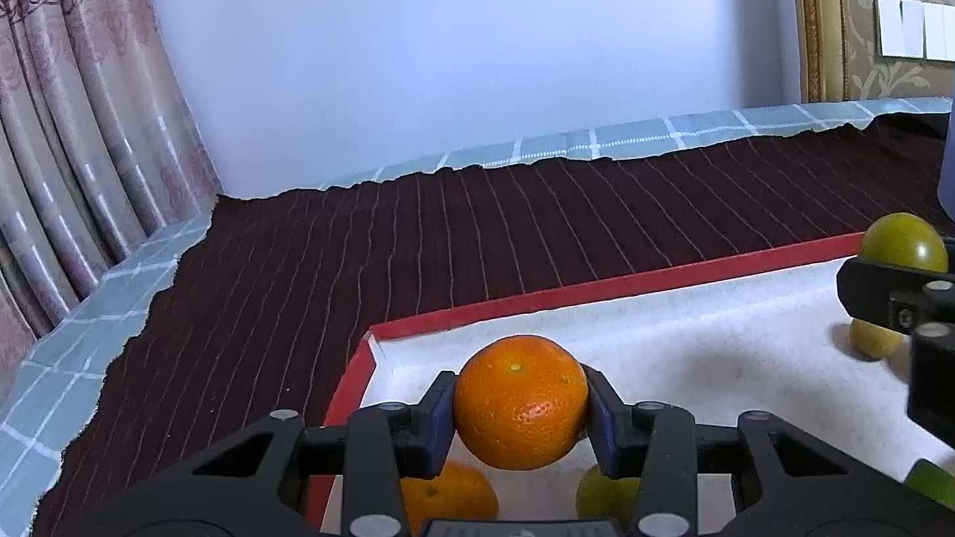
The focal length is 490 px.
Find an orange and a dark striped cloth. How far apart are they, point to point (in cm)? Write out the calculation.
Orange: at (519, 401), depth: about 12.1 cm
Dark striped cloth: at (264, 315), depth: about 36.4 cm
Gap in the image plane: about 21.1 cm
Depth gap = 36.4 - 12.1 = 24.3 cm
Total distance = sqrt(gap in the image plane^2 + depth gap^2) = sqrt(21.1^2 + 24.3^2) = 32.2 cm
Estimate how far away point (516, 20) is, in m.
0.719
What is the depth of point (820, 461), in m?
0.073
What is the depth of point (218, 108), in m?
0.891
